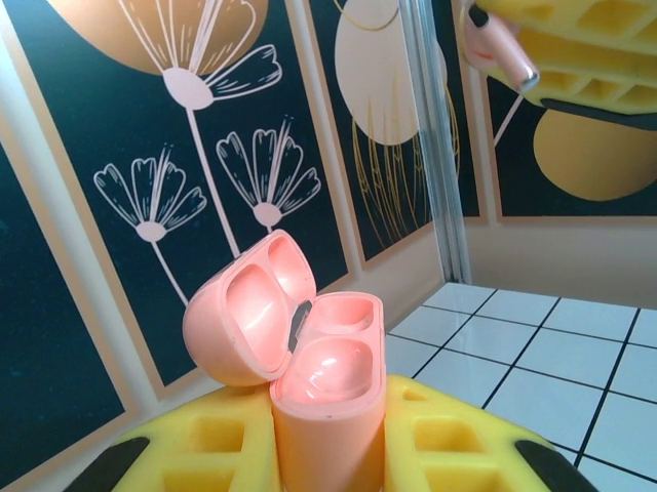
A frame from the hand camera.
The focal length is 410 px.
range to pixel [374, 436]: 69 mm
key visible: false
case lid (x, y): [247, 309]
upright coral-pink charging case in frame: true
